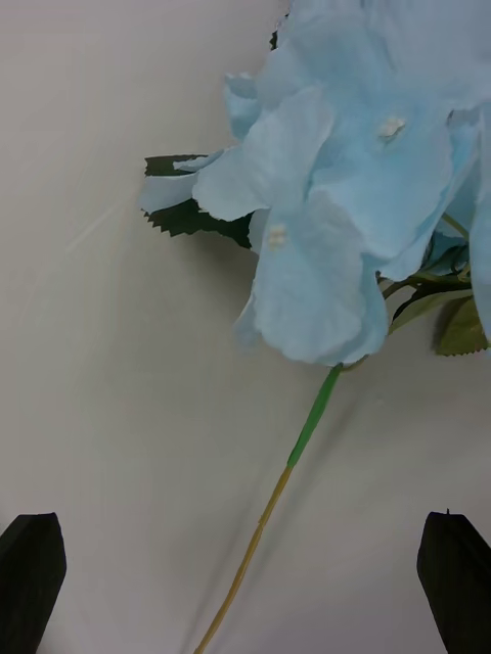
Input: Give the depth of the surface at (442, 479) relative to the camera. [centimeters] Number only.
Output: 17
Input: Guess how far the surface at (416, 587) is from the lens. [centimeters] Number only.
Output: 17
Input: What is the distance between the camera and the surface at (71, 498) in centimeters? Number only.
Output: 17
